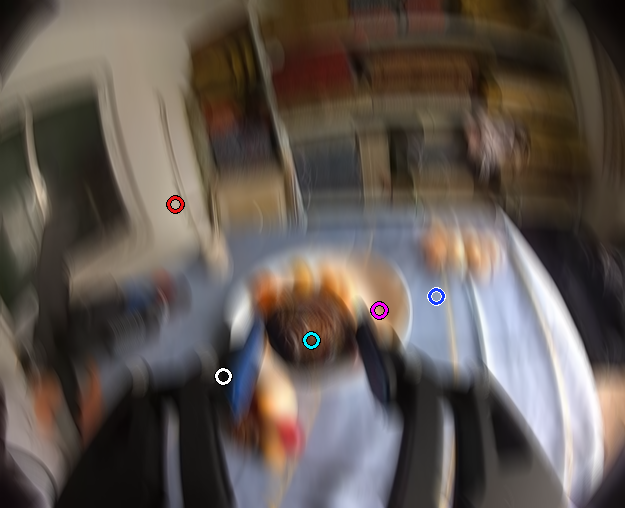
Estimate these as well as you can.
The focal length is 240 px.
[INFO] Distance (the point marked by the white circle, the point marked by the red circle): 64 in.
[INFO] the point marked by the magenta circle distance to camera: 13 in.
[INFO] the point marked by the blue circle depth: 13 in.
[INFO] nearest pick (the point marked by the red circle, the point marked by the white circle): The point marked by the white circle.
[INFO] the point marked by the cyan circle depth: 4 in.
